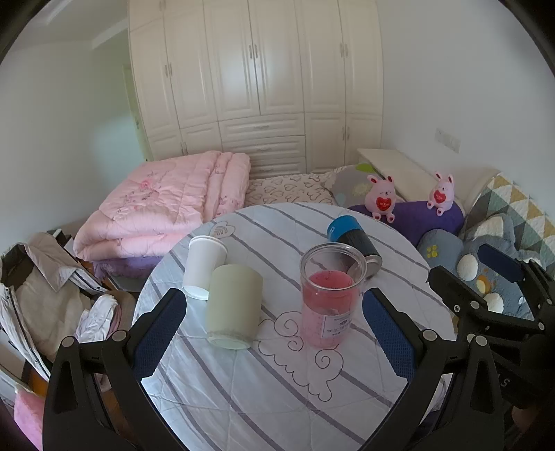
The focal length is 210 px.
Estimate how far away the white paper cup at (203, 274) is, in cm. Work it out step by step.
Physical span ≈ 10.4 cm
Edges: (199, 299), (210, 236)
Span in pixels = √((210 − 199)² + (299 − 236)²) = 64 px
Distance from the camera = focal length × physical span / span in pixels = 210 × 10.4 / 64 = 34.1 cm
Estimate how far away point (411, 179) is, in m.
1.11
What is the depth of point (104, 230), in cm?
81.3
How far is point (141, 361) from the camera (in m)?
0.06
